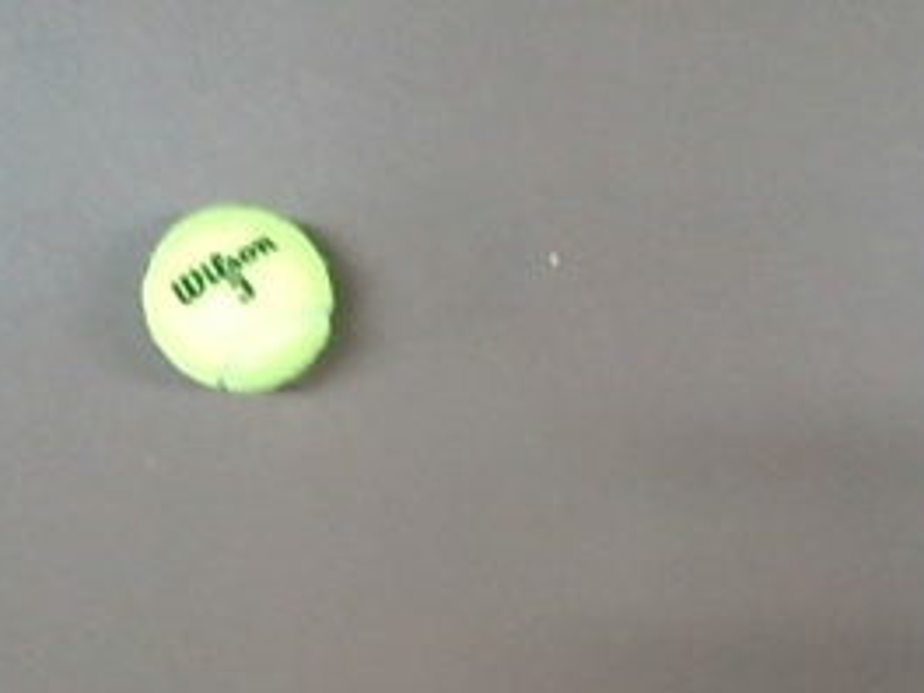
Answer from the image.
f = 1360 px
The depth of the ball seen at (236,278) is 0.484 metres.
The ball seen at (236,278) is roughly 0.066 metres across.
